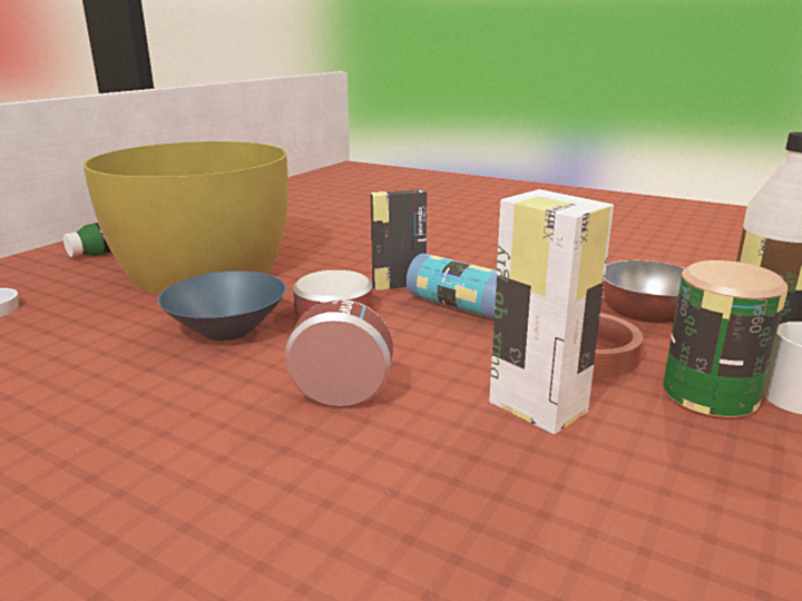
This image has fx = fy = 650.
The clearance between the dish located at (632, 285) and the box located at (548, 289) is 17 cm.
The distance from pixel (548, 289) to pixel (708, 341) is 14 cm.
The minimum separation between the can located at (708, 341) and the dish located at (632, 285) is 9 cm.
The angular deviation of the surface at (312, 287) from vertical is 90°.
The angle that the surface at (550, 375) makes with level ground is 90°.
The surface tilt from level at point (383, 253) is 90°.
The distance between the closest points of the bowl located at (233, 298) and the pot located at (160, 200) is 3 cm.
